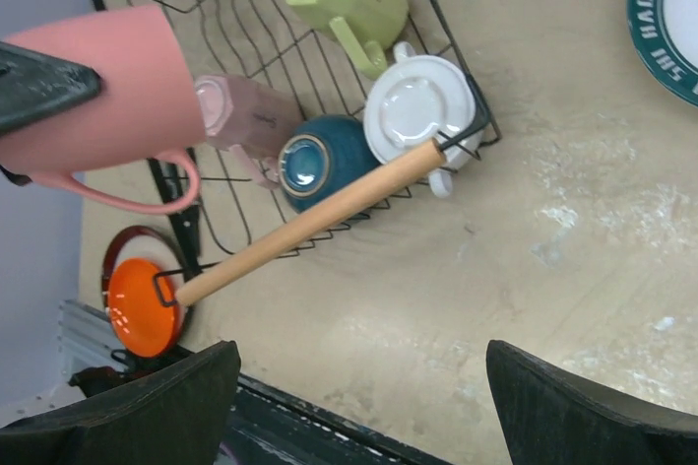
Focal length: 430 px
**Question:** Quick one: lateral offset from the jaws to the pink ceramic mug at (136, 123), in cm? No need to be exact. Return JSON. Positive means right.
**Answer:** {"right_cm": -12}

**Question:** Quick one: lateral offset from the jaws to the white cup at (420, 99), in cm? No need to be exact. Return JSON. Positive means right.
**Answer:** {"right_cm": 5}

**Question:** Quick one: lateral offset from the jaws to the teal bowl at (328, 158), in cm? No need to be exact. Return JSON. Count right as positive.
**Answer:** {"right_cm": -3}

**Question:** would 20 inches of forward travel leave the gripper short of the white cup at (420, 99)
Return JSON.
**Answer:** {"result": false}

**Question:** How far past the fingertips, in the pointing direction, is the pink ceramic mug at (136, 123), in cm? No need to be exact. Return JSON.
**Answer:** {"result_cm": 13}

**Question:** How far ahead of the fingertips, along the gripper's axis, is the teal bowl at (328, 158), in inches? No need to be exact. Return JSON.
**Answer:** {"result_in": 11}

